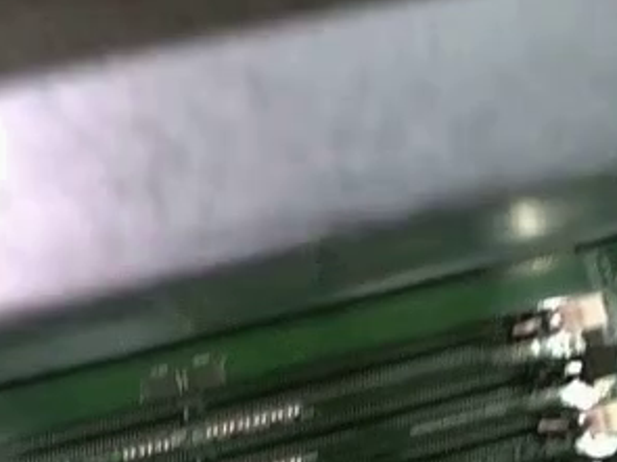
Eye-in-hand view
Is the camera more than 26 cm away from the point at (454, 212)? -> no
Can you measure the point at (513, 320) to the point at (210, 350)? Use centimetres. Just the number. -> 6.3
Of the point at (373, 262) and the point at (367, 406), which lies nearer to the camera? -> point at (373, 262)
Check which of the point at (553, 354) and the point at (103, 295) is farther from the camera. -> point at (553, 354)
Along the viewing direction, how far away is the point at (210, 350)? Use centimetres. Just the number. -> 16.9
